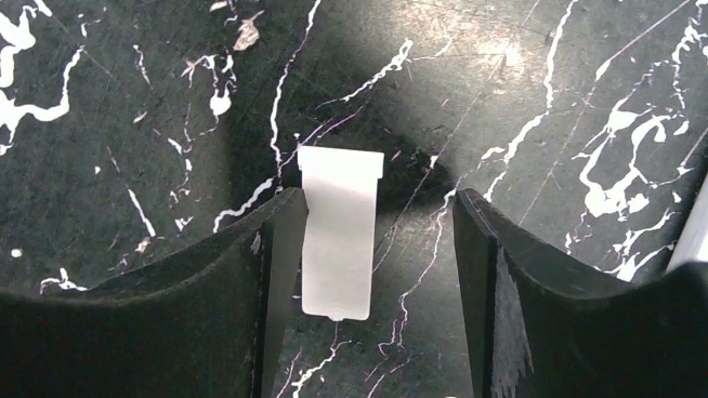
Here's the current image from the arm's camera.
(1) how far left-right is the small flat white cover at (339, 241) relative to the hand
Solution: left by 13 mm
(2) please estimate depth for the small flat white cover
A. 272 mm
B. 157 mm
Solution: B
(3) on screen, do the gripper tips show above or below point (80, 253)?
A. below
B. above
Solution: B
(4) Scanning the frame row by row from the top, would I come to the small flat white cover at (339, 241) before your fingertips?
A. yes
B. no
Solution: B
